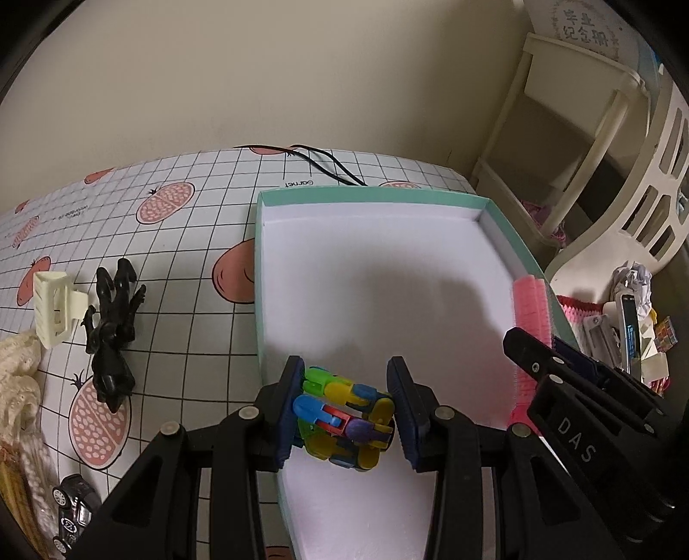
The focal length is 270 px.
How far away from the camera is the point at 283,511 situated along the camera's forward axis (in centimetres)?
8.1

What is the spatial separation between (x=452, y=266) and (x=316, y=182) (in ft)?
0.530

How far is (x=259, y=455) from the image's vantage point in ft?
0.211

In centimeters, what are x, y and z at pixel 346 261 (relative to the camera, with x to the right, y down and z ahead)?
(0.3, -2.6, 19.5)

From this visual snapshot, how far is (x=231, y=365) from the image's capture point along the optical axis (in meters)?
0.144

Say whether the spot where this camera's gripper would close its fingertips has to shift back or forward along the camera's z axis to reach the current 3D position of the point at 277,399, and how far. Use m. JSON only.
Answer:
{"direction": "back", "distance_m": 0.046}

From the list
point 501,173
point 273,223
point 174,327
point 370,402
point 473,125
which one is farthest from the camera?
point 501,173

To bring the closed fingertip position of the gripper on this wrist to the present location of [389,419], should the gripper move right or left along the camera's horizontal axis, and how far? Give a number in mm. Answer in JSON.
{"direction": "right", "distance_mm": 18}

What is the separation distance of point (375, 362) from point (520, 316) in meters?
0.098

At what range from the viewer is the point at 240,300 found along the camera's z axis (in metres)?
0.169

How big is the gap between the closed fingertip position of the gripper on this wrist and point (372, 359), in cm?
3.1

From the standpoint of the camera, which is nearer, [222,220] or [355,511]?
[355,511]

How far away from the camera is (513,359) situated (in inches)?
5.03

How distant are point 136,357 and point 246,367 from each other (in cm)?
8.0

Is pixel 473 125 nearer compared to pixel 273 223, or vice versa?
pixel 273 223

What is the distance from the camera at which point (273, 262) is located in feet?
0.607

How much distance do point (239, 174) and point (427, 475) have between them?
314mm

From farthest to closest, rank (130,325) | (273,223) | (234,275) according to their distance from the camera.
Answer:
1. (273,223)
2. (234,275)
3. (130,325)

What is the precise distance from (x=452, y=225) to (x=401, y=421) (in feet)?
0.700

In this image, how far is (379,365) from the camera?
15.5cm

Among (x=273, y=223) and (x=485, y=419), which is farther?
(x=273, y=223)

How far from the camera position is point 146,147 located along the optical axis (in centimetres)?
29.9

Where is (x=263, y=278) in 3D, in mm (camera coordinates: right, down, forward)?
(-55, -13, 176)

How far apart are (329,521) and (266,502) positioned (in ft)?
0.112

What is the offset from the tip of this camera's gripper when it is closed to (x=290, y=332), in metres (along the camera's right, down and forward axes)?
(-0.032, -0.013, 0.028)

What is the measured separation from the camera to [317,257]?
19.4 cm

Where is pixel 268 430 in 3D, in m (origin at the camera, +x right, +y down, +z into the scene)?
(-0.023, 0.042, 0.073)
